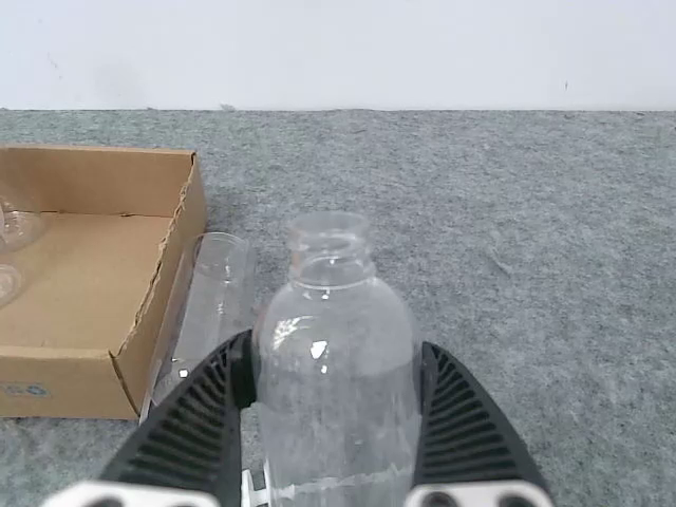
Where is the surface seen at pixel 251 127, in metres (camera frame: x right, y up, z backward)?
(-0.089, 0.118, -0.441)

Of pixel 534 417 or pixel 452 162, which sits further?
pixel 452 162

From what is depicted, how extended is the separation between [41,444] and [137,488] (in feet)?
0.623

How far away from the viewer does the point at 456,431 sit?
0.092 m

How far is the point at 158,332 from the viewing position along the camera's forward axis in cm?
23.5

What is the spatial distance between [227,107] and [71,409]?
32.4cm

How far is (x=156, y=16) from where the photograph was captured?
40.3 centimetres

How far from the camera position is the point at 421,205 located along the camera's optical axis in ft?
1.221

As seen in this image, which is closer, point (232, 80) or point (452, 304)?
point (452, 304)

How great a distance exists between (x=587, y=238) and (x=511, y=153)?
0.116 meters

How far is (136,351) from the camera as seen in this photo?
0.685ft

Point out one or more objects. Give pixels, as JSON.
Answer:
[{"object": "upright clear bottle", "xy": [330, 255]}]

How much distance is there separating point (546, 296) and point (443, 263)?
69 millimetres

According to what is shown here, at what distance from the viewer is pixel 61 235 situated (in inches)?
12.44

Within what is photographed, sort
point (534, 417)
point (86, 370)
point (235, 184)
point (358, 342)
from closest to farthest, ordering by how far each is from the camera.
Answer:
1. point (358, 342)
2. point (86, 370)
3. point (534, 417)
4. point (235, 184)

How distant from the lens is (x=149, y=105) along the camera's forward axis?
1.482 feet

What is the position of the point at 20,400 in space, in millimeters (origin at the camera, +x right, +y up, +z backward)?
(-145, -65, -211)

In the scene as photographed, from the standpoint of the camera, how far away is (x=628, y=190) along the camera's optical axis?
1.337 feet
